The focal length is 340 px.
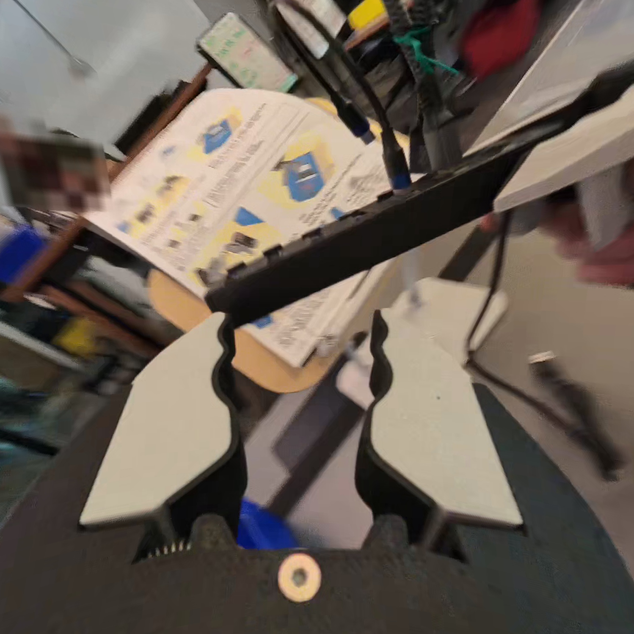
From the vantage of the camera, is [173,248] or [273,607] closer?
[273,607]

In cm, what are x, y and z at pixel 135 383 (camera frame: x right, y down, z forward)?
(-4.8, 1.8, 8.6)

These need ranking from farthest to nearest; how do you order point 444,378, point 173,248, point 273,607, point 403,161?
point 173,248, point 403,161, point 444,378, point 273,607

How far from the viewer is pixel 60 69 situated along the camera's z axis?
11.054ft

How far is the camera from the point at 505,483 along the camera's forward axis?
65 millimetres

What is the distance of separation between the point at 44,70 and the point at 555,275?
467.1 centimetres

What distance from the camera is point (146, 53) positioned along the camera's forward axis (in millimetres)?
3709

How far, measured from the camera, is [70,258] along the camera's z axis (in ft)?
4.246

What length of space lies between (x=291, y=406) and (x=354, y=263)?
0.476 m

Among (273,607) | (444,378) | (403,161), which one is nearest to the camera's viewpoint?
(273,607)

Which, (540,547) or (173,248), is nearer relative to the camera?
(540,547)

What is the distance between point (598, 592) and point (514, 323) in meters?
0.435

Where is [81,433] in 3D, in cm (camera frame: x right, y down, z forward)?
(-5.2, 2.6, 7.2)

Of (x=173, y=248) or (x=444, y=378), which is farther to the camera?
(x=173, y=248)

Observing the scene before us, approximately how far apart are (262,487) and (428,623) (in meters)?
0.540

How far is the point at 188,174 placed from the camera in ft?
1.498

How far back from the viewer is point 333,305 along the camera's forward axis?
0.370 m

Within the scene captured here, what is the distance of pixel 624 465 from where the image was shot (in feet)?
0.961

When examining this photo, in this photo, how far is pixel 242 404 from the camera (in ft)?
6.376

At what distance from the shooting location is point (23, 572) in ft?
0.157

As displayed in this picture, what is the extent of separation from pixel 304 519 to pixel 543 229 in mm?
424

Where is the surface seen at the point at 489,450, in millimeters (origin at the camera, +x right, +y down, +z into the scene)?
(36, 29, 72)

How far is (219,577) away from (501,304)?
48.2 centimetres
